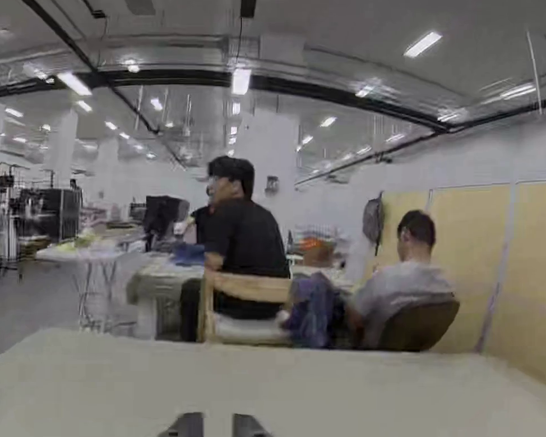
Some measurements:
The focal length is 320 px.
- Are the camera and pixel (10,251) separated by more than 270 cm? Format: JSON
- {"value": true}
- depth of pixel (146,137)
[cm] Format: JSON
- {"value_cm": 723.7}
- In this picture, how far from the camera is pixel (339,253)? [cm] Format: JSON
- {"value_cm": 666.1}
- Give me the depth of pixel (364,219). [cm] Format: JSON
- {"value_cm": 353.1}
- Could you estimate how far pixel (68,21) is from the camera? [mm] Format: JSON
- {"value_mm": 5271}
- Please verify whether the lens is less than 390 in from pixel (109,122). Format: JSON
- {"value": true}
